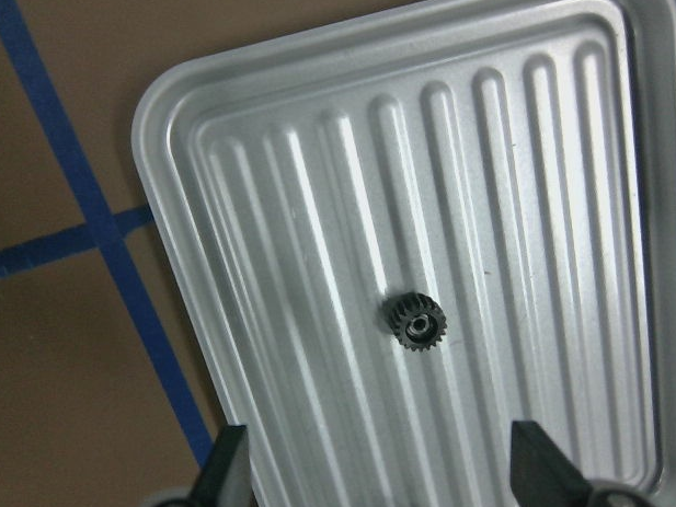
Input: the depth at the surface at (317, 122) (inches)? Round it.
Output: Roughly 7 in
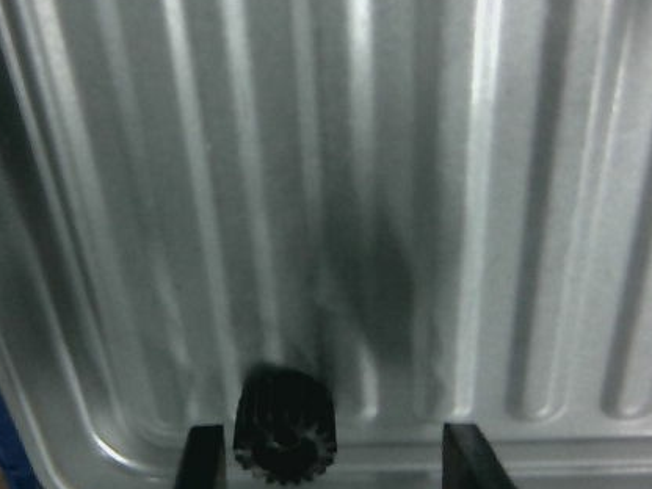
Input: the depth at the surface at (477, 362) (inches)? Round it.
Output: Roughly 6 in
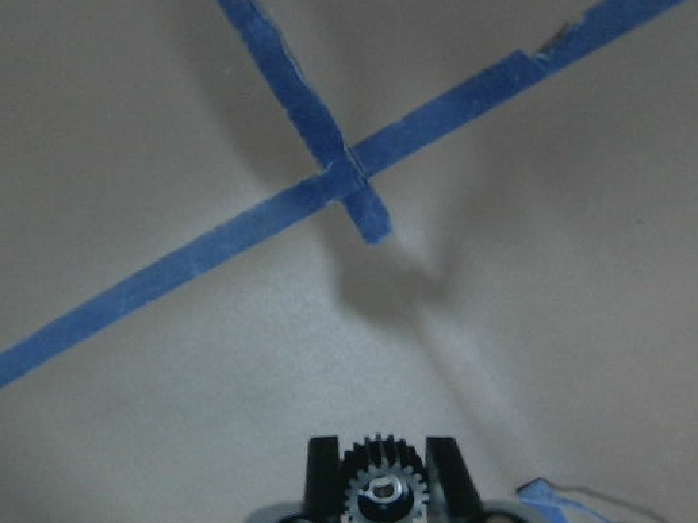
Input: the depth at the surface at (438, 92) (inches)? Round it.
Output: Roughly 6 in
